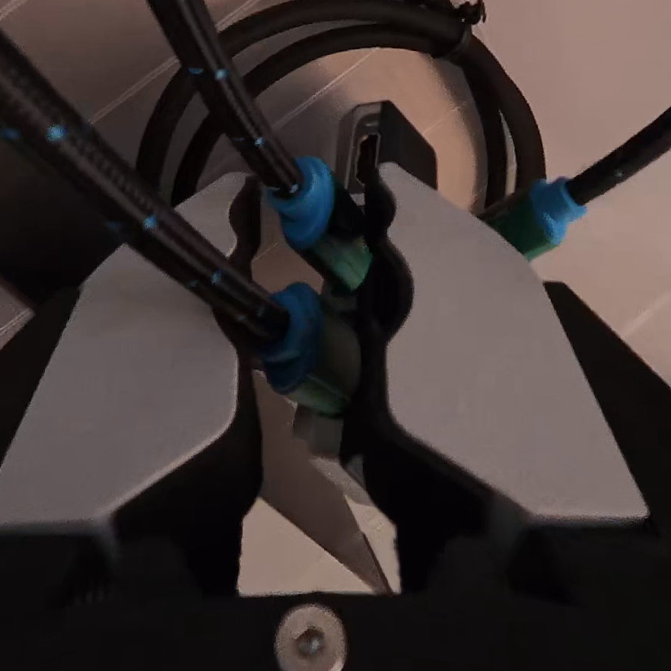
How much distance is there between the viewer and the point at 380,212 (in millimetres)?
121

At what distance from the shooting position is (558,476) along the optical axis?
7.2 cm

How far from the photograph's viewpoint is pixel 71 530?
6.7 centimetres

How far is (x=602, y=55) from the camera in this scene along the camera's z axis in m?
0.207

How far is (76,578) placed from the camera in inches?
2.57

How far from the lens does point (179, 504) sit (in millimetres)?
73

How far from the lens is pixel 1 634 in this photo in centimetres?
6.0

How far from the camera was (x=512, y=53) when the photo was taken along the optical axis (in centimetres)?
19.5

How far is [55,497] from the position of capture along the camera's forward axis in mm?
69
